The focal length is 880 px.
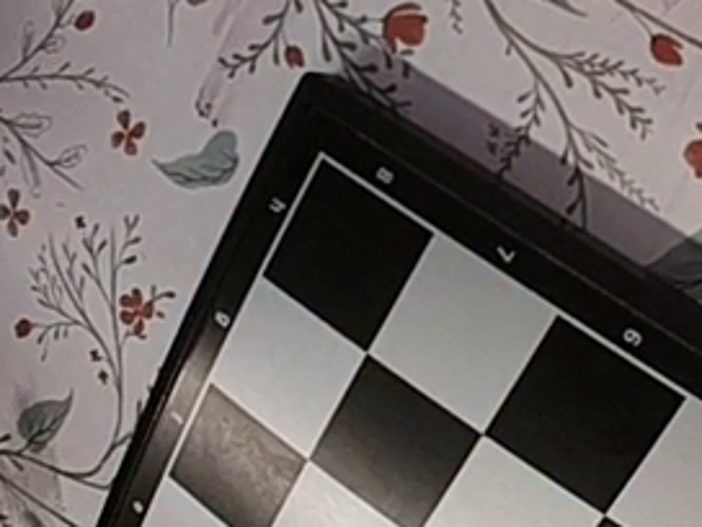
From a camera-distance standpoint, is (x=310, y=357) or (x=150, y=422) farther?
(x=150, y=422)

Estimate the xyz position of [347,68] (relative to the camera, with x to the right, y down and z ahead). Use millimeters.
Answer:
(-1, -47, 211)

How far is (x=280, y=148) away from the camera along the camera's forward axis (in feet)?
0.67

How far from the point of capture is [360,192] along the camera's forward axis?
0.19 metres

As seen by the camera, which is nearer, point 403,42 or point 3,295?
point 403,42

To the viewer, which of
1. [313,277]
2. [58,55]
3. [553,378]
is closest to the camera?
[553,378]

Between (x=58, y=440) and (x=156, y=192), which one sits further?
(x=58, y=440)

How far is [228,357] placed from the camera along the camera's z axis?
21.4 centimetres

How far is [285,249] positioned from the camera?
0.668 ft

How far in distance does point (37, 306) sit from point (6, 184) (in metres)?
0.04

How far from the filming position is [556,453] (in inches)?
7.07

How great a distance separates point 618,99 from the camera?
0.18 meters

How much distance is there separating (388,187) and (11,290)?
14.5 centimetres

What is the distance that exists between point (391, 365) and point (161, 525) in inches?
3.38

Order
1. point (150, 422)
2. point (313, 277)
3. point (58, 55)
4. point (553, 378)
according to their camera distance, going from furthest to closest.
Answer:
point (58, 55)
point (150, 422)
point (313, 277)
point (553, 378)

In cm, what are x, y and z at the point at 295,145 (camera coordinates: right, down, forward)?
(-1.3, -2.7, 20.1)

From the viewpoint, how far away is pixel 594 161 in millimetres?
186

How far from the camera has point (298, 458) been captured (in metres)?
0.21

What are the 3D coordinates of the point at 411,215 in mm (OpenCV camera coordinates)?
(13, -10, 189)

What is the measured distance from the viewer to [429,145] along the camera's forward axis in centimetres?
18.7

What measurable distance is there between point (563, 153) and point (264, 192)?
2.73 inches

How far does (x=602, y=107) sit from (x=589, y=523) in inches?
3.56

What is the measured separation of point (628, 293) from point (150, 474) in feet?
0.44
